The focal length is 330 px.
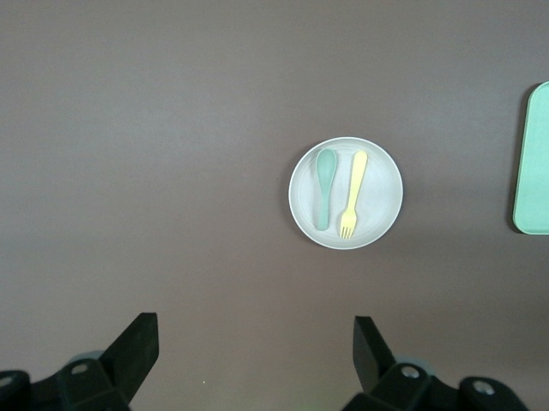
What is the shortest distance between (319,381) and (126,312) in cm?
40.7

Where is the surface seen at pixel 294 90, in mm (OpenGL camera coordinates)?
(30, 207, -576)

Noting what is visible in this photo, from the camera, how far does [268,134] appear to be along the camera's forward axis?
59.0cm

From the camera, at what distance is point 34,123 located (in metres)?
0.60

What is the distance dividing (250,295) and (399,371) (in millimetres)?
552

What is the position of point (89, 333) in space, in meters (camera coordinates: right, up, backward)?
(-0.377, -0.250, -0.662)

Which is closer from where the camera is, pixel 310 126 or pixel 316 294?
pixel 310 126

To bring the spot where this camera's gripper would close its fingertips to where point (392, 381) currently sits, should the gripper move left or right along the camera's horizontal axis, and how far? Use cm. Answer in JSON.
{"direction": "right", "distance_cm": 4.6}

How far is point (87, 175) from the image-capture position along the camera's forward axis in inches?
24.05

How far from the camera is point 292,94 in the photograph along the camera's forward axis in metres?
0.58

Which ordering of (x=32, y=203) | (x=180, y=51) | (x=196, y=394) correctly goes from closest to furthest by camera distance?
1. (x=180, y=51)
2. (x=32, y=203)
3. (x=196, y=394)

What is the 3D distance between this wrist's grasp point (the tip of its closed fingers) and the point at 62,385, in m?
0.09

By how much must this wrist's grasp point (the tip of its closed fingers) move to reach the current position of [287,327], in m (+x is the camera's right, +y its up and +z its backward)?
(0.031, -0.168, -0.482)

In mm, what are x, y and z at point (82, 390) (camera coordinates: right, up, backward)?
(-55, -51, -93)

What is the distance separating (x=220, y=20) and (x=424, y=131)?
40.0 cm

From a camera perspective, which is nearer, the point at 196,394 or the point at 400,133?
the point at 400,133

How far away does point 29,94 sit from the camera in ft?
1.94

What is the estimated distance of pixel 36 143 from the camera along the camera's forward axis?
0.60m

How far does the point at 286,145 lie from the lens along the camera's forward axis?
1.945ft

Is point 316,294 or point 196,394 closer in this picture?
point 316,294

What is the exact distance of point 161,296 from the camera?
64.5 cm

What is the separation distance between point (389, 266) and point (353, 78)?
34.7cm

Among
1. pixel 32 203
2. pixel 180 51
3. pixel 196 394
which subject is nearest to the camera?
pixel 180 51

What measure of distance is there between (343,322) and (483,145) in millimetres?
412

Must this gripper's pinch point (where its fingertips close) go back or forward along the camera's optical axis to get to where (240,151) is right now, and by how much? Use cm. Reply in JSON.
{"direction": "forward", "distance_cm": 43.2}

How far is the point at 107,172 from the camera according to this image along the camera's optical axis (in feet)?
2.00

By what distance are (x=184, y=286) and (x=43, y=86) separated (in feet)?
1.45
